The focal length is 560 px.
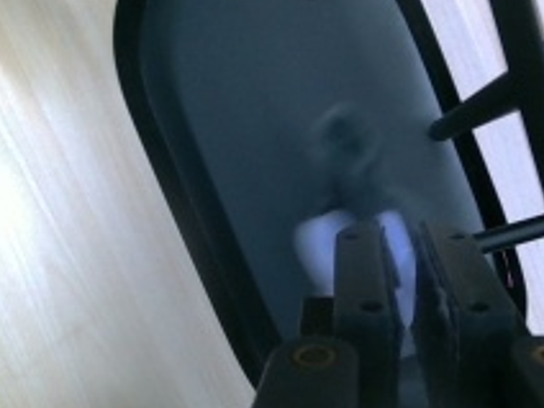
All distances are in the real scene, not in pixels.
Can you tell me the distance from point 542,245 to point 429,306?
236 millimetres

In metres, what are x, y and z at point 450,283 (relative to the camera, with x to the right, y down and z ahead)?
(0.027, 0.012, 0.081)

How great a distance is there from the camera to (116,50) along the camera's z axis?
318 mm

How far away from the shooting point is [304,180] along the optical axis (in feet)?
1.008

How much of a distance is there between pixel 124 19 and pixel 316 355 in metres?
0.280

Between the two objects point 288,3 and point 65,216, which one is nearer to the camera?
point 288,3

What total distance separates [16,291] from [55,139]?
0.090 metres

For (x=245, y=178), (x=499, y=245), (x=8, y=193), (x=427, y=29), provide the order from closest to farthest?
1. (x=499, y=245)
2. (x=427, y=29)
3. (x=245, y=178)
4. (x=8, y=193)

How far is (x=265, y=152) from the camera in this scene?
12.19 inches

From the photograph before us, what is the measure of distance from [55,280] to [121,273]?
0.129 ft

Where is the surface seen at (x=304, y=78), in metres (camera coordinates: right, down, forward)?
(0.018, -0.067, 0.303)

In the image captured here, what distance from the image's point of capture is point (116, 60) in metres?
0.319

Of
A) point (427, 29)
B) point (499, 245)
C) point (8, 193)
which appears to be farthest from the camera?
point (8, 193)

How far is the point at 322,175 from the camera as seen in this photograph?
1.002 ft

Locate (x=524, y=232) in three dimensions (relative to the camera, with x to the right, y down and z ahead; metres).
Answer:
(0.051, 0.006, 0.106)

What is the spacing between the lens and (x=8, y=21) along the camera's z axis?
1.074ft

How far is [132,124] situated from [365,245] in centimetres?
24.5

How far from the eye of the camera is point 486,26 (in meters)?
0.288

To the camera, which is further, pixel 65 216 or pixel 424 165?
pixel 65 216

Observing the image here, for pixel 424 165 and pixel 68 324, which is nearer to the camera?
pixel 424 165

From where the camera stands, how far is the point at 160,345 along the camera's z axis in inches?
12.92

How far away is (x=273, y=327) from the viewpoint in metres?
0.315

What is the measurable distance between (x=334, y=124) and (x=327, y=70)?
0.029 m
